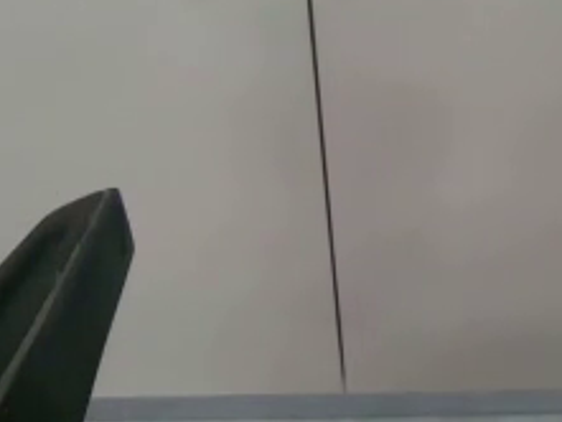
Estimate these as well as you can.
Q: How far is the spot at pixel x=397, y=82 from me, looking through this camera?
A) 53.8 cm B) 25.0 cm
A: A
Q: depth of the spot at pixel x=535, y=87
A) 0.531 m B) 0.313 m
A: A
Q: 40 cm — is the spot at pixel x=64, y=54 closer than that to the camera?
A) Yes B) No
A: B
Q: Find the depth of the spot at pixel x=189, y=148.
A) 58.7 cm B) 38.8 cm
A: A
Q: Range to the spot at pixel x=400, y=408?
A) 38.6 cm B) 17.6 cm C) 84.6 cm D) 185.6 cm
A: C
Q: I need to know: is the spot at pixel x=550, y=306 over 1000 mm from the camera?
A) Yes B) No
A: B
